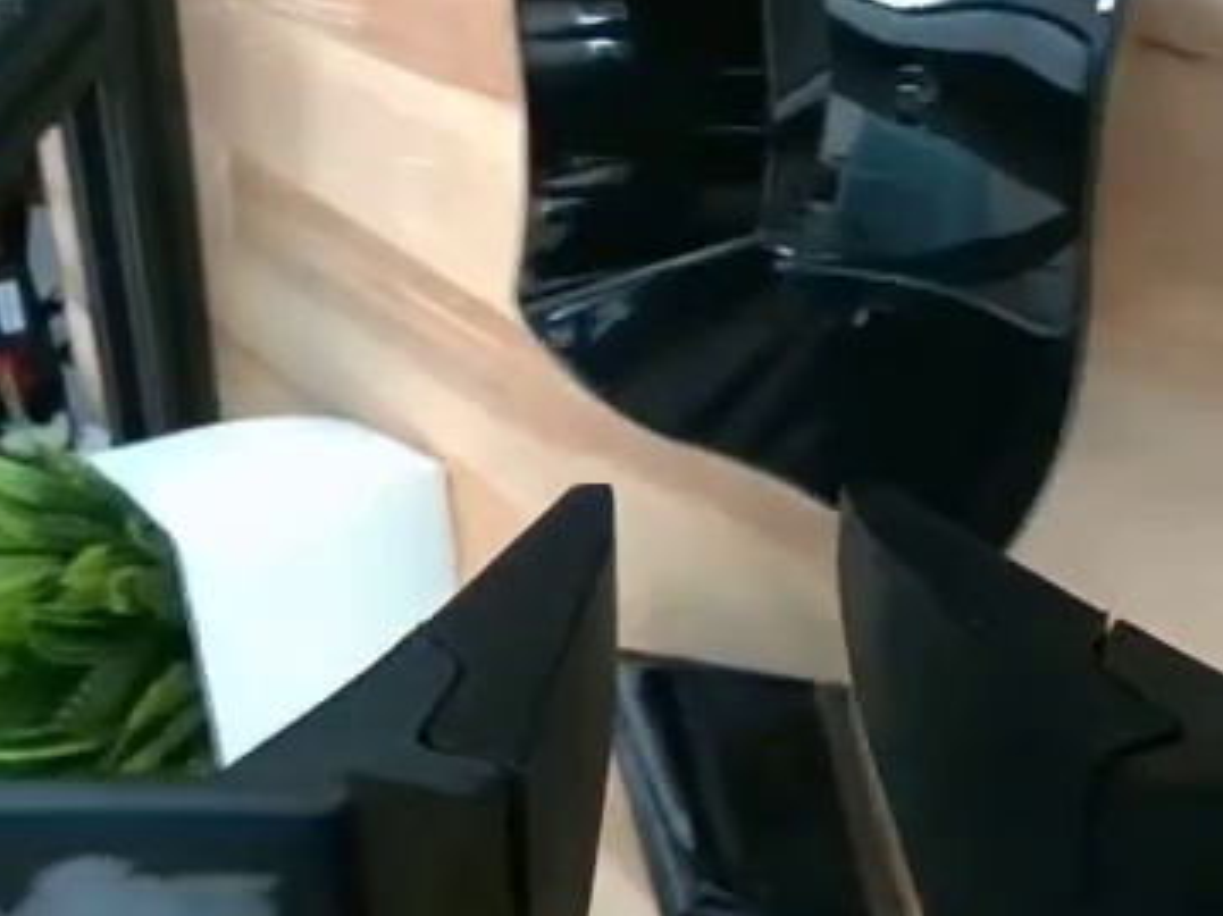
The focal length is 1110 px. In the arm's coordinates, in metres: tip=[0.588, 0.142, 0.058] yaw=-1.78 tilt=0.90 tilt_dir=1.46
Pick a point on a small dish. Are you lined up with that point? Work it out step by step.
Small dish: pixel (734, 805)
Spot straight below the gripper: (948, 444)
Offset right in the image ≈ -0.039 m
Offset up in the image ≈ -0.094 m
Image right, in the arm's axes = (cos(yaw), sin(yaw)) = (cos(-1.78), sin(-1.78)) = (-0.208, -0.978)
Image up, in the arm's axes = (-sin(yaw), cos(yaw)) = (0.978, -0.208)
Move = offset right × image right + offset up × image up = -0.039 × (-0.208, -0.978) + (-0.094) × (0.978, -0.208) = (-0.084, 0.058) m
Goal = tip + move = (0.588, 0.142) + (-0.084, 0.058) = (0.504, 0.200) m
Distance to move = √((-0.084)² + 0.058²) = 0.102 m
Lined up (within 0.02 m)? 0.102 ≥ 0.02, so no
